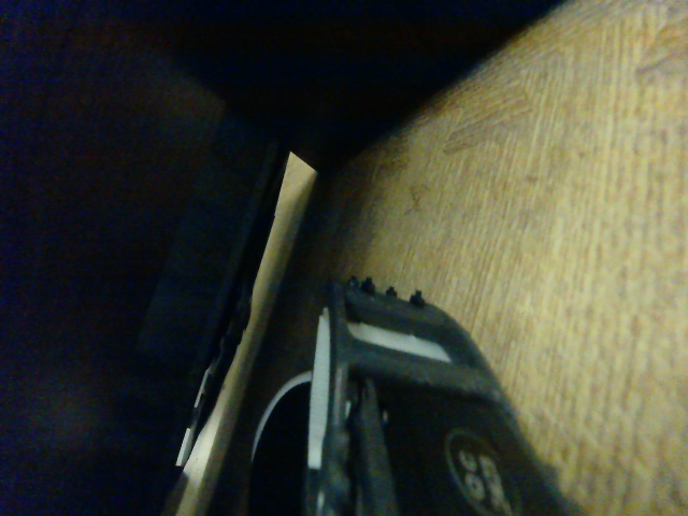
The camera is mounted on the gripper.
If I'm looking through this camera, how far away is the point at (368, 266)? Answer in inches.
5.2 inches from the camera.
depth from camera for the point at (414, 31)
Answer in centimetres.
Maybe 11.6 centimetres.
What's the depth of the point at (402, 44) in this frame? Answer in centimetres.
Roughly 12.3 centimetres.
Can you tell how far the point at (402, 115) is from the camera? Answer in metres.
Approximately 0.159 metres.
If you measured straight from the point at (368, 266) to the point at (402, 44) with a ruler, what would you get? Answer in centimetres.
They're about 9.2 centimetres apart.
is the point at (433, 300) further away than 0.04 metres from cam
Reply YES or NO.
YES
